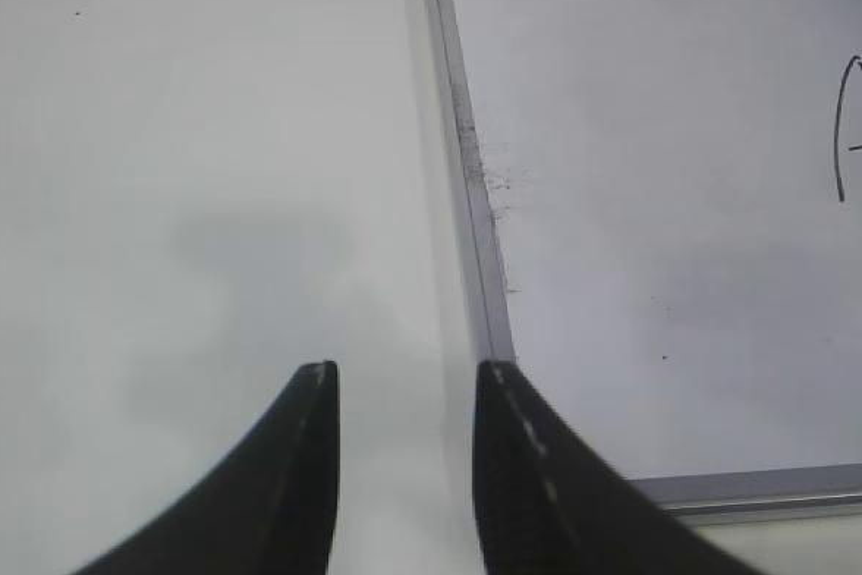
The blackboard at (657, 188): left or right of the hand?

For the blackboard at (657, 188), it's right.

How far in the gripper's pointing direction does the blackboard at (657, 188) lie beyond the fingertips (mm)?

Roughly 272 millimeters ahead of the tips.

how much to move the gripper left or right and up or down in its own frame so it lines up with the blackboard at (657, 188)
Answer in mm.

It's 138 millimeters right and 46 millimeters down.

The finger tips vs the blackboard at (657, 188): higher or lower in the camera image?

In the camera image, the finger tips appear lower than the blackboard at (657, 188).

